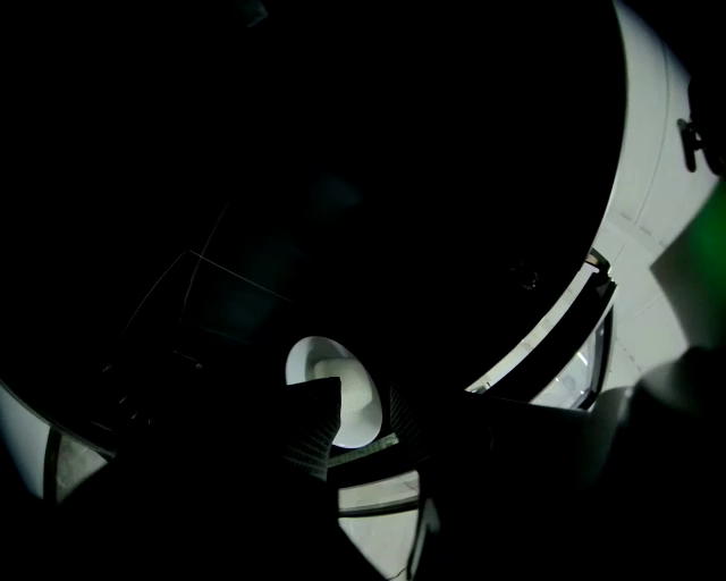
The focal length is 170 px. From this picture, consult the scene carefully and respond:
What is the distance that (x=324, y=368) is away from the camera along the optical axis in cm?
18.7

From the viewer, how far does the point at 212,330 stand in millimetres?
323

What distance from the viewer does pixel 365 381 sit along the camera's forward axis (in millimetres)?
196

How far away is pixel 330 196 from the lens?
0.903 ft

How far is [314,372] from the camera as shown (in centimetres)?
18.7

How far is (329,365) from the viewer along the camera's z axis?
0.189 metres

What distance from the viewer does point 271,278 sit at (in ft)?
1.054
